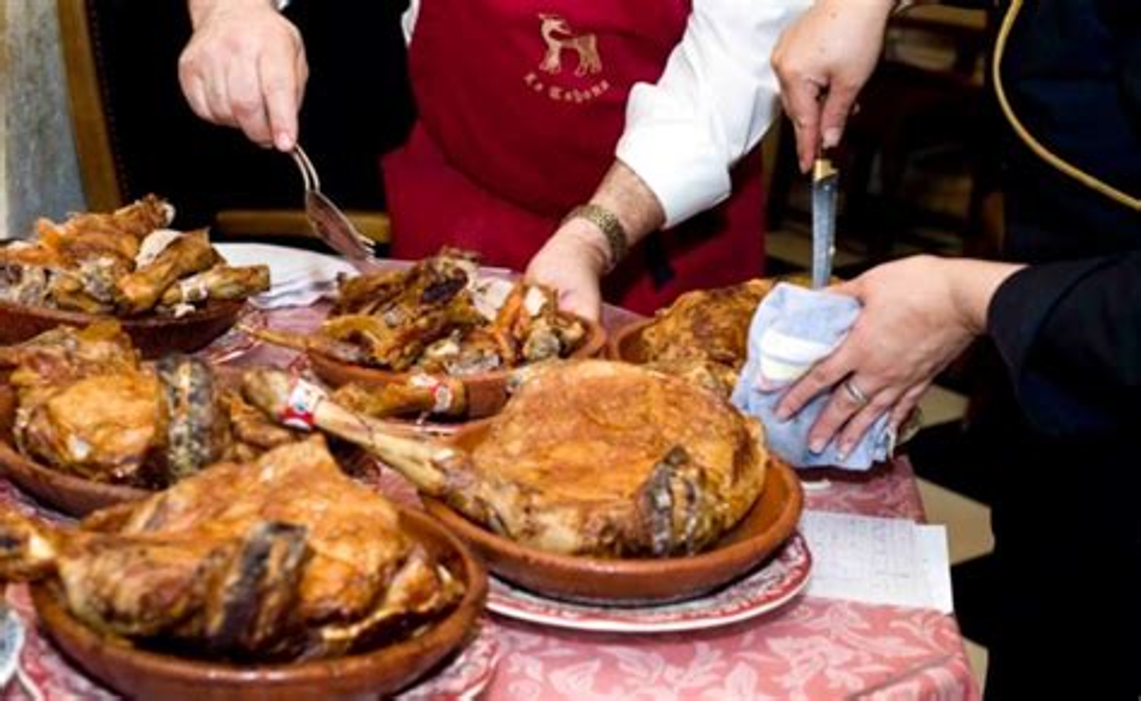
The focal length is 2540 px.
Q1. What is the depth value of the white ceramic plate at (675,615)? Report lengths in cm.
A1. 174.4

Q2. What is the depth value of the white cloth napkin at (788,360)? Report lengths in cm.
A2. 202.2

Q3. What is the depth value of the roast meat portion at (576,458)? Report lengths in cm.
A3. 179.6

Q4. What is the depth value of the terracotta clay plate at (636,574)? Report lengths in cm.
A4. 171.3

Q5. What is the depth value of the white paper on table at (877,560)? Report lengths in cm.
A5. 193.6

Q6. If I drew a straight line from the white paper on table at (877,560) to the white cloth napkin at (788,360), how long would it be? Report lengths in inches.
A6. 7.3

